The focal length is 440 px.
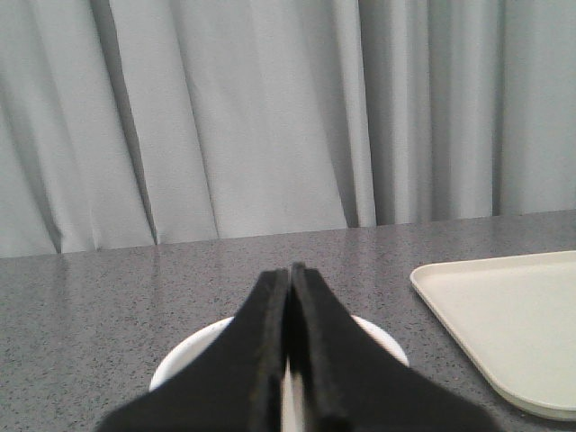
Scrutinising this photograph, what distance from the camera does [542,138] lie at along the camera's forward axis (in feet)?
2.114

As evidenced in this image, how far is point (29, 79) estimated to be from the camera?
603mm

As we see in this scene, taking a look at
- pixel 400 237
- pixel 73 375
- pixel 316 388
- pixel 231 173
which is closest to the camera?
pixel 316 388

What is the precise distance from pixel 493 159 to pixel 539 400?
19.19 inches

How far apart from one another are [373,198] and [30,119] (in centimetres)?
49.8

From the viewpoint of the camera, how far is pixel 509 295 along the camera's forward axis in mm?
388

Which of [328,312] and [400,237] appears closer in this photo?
[328,312]

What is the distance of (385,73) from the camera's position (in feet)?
2.060

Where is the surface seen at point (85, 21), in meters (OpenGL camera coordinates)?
(-0.262, 0.225, -0.573)

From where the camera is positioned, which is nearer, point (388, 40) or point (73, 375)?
point (73, 375)

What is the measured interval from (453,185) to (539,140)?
0.446 feet

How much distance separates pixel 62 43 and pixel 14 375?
1.367 feet

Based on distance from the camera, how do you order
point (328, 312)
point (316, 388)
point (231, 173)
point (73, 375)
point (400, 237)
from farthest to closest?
1. point (231, 173)
2. point (400, 237)
3. point (73, 375)
4. point (328, 312)
5. point (316, 388)

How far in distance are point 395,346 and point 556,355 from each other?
0.425 feet

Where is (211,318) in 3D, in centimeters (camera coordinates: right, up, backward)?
(-6.9, -11.0, -39.9)

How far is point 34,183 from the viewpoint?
0.623 m

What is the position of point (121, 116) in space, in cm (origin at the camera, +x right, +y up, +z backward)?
(-22.9, 10.9, -60.9)

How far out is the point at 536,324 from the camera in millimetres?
339

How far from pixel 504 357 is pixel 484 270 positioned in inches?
6.00

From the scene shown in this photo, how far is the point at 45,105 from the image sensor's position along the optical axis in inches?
23.90

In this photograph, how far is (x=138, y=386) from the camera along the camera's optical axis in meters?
0.307

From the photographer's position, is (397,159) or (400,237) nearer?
(400,237)

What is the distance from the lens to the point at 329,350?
0.073 meters
